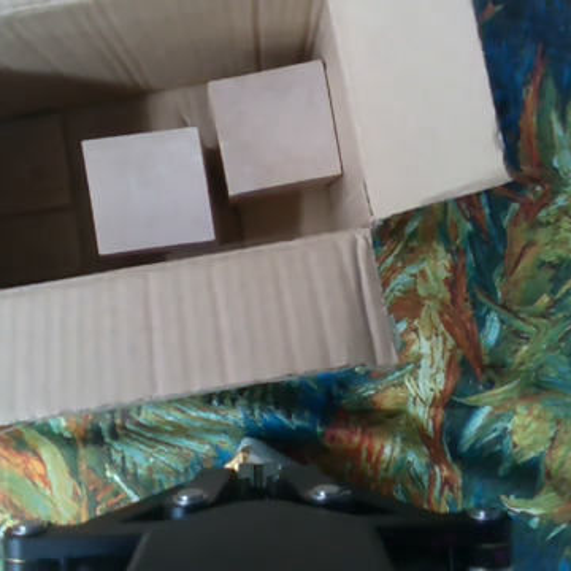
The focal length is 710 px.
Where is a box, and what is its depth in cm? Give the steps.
Location: (268, 103)
Edges: (264, 72), (287, 189)
Apparent size = √((287 − 264)² + (189 − 72)²) = 119 px
Actual size ≈ 5.9 cm
Distance = focal length × actual size ÷ apparent size = 710 × 5.9 ÷ 119 = 35.2 cm
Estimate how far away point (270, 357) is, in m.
0.26
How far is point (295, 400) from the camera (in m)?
0.41
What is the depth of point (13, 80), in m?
0.36
